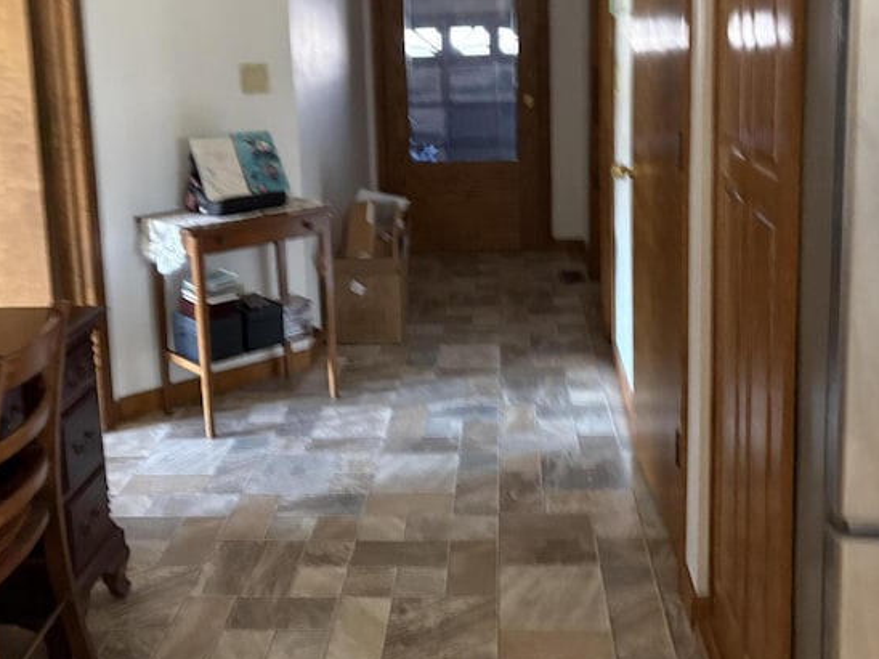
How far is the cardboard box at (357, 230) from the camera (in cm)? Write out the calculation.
Edge pixels: (363, 201), (357, 259)
Real span ≈ 27.8 cm
Span in pixels = √((363 - 357)² + (259 - 201)²) = 58 px
Focal length ≈ 1020 px
Depth = focal length · real span / span in pixels = 1020 · 27.8 / 58 = 488.9 cm
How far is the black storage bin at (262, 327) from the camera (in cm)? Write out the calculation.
Edge pixels: (256, 293), (256, 352)
Real span ≈ 21.7 cm
Span in pixels = 352 - 293 = 59 px
Depth = focal length · real span / span in pixels = 1020 · 21.7 / 59 = 375.2 cm
